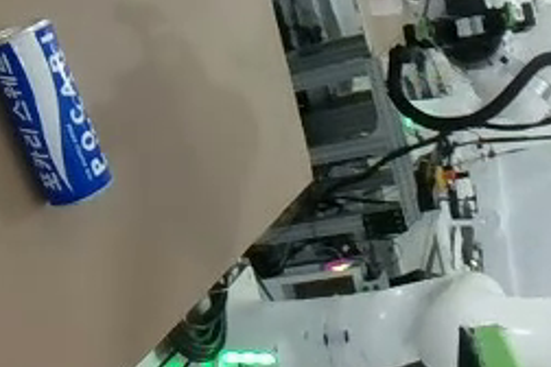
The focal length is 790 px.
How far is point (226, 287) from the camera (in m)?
1.11
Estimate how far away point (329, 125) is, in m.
3.05
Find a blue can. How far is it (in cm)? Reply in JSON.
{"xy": [27, 62], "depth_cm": 53.7}
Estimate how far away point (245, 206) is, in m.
0.95
